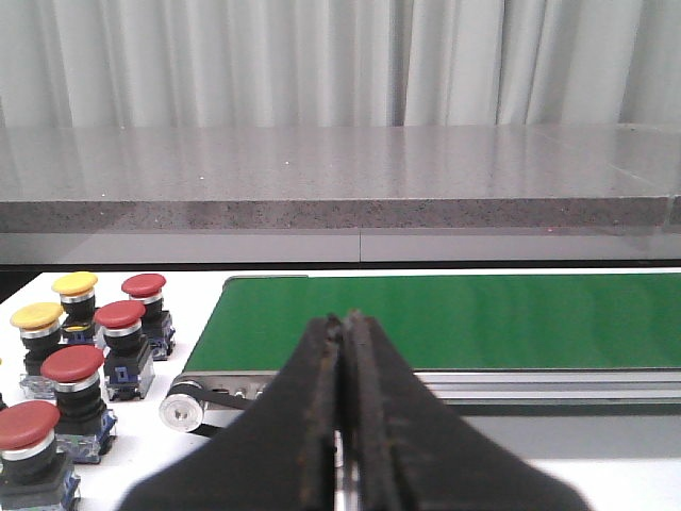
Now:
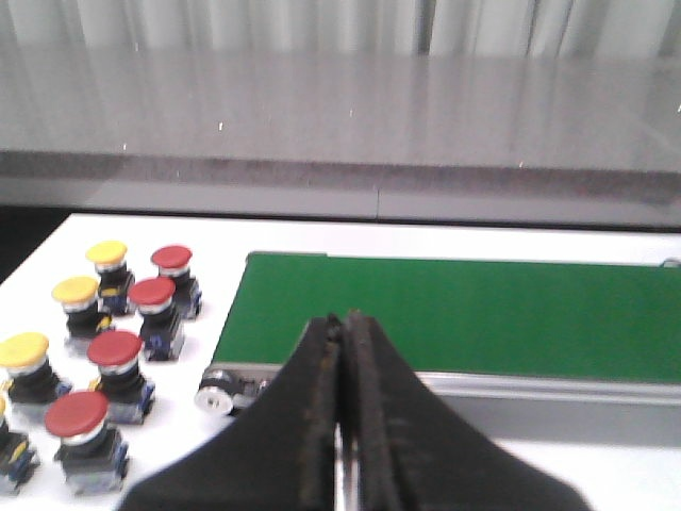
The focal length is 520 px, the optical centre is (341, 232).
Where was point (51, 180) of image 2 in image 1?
[24, 233]
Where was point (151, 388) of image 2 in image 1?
[112, 419]
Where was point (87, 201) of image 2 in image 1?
[62, 260]
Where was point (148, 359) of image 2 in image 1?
[112, 397]
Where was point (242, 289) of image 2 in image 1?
[217, 309]
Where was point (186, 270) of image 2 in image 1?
[159, 299]
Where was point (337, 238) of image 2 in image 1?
hidden
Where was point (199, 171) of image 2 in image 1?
[177, 217]
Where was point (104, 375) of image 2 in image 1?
[59, 392]
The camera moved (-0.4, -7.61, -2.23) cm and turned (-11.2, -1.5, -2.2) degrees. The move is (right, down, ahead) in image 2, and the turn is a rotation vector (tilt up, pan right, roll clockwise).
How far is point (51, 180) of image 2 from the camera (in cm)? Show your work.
Same point in image 1: (24, 233)
Lens distortion: small
Without the rotation = (24, 233) rotated by (11.2, 1.5, 2.2) degrees = (38, 119)
Shift in y = 119 - 180 = -61 px
Pixels from centre = 119 - 232 = -113 px
Depth = (focal length * move down - pixels from centre * move ahead) / shift = (520 * (-7.61) - (-113) * (-2.23)) / (-61) = (-3957.2 - 251.99) / (-61) = -4209.19 / (-61) = 69.0 cm
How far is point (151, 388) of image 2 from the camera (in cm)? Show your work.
Same point in image 1: (112, 419)
Lens distortion: small
Without the rotation = (112, 419) rotated by (11.2, 1.5, 2.2) degrees = (134, 301)
Shift in y = 301 - 388 = -87 px
Pixels from centre = 301 - 232 = 69 px
Depth = (focal length * move down - pixels from centre * move ahead) / shift = (520 * (-7.61) - 69 * (-2.23)) / (-87) = (-3957.2 - (-153.87)) / (-87) = -3803.33 / (-87) = 43.7 cm
